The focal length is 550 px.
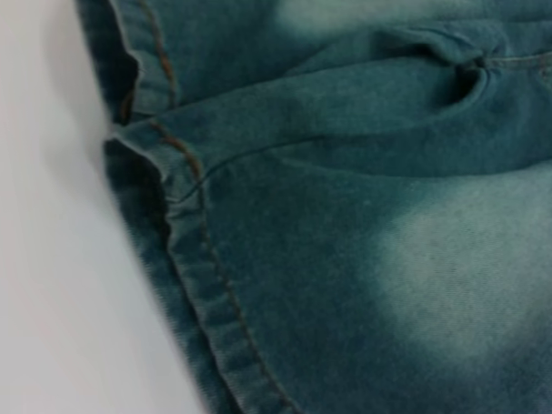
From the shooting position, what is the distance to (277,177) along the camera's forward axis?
24.4cm

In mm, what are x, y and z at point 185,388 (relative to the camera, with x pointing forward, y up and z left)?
(200, -65, 33)

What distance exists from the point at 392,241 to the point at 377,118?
63 mm

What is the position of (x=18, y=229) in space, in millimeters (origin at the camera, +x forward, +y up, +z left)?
(193, -8, 89)

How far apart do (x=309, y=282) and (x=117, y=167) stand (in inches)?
3.66

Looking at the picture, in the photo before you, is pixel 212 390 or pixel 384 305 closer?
pixel 212 390

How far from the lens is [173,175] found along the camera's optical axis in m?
0.217

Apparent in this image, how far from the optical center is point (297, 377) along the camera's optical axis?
22.3cm

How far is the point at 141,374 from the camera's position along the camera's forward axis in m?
0.195

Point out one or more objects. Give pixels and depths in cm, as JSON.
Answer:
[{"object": "stitched hems", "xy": [189, 260], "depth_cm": 21.6}]

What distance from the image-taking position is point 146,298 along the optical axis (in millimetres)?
205

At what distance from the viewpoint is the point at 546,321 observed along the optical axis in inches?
11.78

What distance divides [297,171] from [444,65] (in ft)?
0.422

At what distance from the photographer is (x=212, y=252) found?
0.221m

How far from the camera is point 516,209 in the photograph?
0.319 metres

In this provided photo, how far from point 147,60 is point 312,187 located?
0.089 meters

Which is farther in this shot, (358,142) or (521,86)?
(521,86)

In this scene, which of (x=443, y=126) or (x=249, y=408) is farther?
(x=443, y=126)
